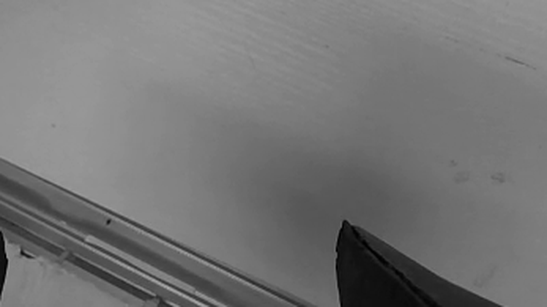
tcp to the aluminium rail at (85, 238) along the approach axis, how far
13.0 centimeters from the fingertips.
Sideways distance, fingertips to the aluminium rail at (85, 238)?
6.4 centimeters to the left, more or less.
